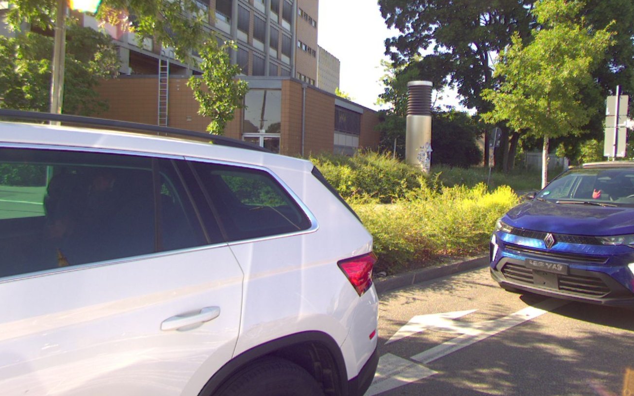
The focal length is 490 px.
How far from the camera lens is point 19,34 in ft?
15.1

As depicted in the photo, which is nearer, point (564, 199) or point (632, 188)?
point (564, 199)

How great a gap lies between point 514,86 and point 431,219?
509 cm

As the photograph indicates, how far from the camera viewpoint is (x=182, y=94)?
2396 cm

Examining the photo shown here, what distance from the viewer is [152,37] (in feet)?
15.0

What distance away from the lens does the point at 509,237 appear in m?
5.37

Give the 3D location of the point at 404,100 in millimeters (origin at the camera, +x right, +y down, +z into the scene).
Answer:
(4149, -4462, 22852)

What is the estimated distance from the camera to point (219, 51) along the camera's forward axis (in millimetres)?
5049

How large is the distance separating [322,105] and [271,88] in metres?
4.08

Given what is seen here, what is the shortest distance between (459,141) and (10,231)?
136ft

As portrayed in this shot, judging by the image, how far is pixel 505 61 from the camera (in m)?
11.2

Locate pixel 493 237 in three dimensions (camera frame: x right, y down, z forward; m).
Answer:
(2.08, 0.44, 5.75)

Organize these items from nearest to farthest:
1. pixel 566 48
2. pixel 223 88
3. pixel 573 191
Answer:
pixel 573 191 → pixel 566 48 → pixel 223 88

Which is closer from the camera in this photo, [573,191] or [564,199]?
[564,199]

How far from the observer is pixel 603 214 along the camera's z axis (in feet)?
16.1

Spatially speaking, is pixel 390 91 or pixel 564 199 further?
pixel 390 91

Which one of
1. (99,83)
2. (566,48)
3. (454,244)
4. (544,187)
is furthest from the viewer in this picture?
(99,83)

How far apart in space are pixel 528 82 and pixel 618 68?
88.5 feet

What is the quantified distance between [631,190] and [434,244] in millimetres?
3029

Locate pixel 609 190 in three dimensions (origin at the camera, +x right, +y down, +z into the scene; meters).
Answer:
(4.04, -0.10, 6.74)

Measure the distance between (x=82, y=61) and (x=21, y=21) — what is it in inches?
711

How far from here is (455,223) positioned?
25.6ft

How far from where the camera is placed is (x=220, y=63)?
17300 millimetres
